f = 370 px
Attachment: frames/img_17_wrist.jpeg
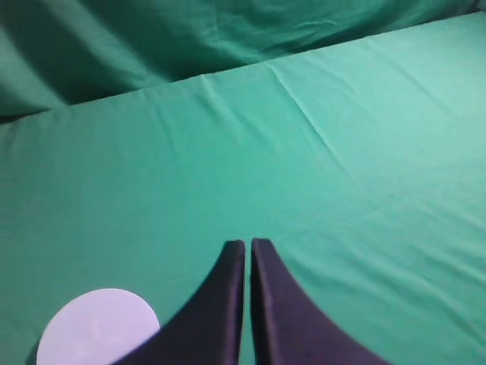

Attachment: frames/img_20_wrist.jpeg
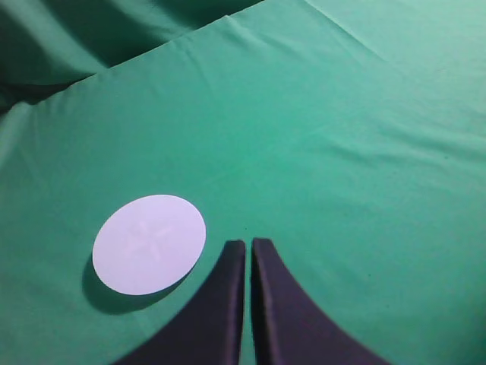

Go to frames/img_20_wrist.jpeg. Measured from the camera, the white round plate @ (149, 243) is 39.1 cm away.
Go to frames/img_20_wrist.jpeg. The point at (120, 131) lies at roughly 54.5 cm from the camera.
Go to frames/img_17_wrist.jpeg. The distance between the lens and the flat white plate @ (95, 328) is 39.0 cm.
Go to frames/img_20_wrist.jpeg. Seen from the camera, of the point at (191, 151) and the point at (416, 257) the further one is the point at (191, 151).
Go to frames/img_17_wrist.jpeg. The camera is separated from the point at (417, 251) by 45.3 cm.
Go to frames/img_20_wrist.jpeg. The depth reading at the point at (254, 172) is 43.0 cm.
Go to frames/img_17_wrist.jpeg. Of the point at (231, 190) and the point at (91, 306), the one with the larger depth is the point at (231, 190).
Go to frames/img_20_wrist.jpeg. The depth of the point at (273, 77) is 53.7 cm.
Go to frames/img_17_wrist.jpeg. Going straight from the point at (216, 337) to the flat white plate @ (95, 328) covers 38.0 cm.
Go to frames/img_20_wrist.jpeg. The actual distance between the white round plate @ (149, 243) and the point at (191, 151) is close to 13.8 cm.
